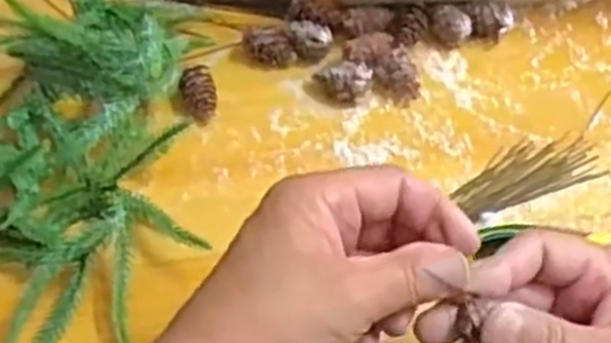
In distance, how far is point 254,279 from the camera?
303mm

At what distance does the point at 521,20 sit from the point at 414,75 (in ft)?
0.342

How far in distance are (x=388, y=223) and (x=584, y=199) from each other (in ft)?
0.566

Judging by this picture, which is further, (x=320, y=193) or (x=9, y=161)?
(x=9, y=161)

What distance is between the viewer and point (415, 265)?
32.1 cm

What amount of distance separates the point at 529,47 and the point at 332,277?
11.94 inches

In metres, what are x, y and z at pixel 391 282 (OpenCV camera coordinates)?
(0.033, 0.043, 0.312)

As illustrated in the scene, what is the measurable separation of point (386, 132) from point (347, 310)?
222mm

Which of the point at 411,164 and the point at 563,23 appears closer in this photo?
the point at 411,164

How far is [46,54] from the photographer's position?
1.595 feet

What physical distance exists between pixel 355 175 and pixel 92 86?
21.4 cm

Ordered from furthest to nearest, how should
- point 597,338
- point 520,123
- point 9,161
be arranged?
point 520,123, point 9,161, point 597,338

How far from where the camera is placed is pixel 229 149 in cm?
50.5

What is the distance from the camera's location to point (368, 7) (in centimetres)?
54.2

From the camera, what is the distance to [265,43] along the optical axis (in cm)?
53.2

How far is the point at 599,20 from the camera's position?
1.810ft

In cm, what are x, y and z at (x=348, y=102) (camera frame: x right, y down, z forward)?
(2.7, -4.3, 51.1)

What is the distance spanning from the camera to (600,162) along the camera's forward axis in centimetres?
48.6

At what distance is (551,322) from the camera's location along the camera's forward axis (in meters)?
0.327

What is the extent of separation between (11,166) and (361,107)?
204mm

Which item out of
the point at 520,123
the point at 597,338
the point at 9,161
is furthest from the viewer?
the point at 520,123

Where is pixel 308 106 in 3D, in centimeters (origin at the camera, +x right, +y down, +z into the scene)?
(0.3, -4.0, 52.0)

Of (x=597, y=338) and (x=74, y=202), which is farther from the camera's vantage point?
(x=74, y=202)
